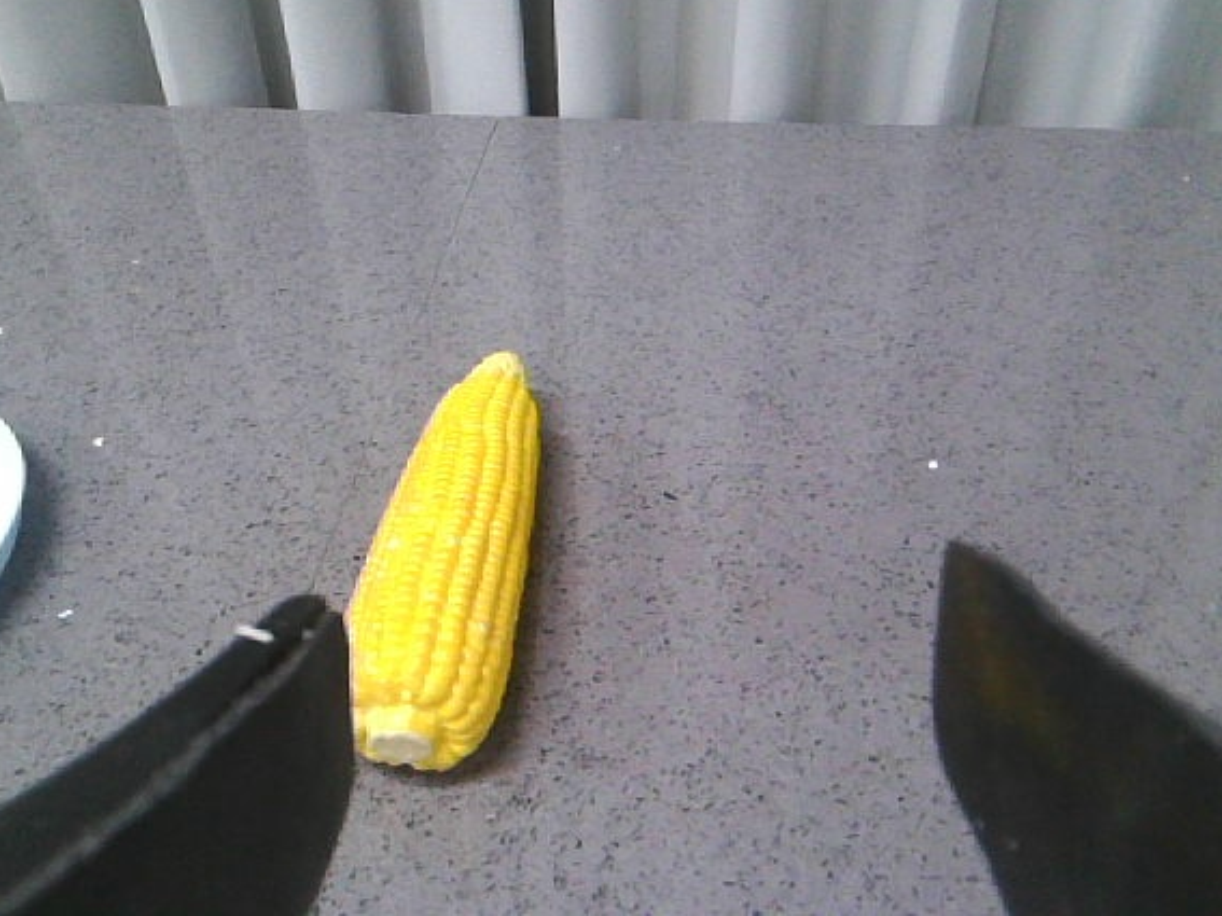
Operator: is the corn at pixel (436, 598) over 10 centimeters wide
Robot: Nope.
Operator: Guess how far the corn at pixel (436, 598) is from the lens. I need it in cm. Just the number.
Robot: 30.8
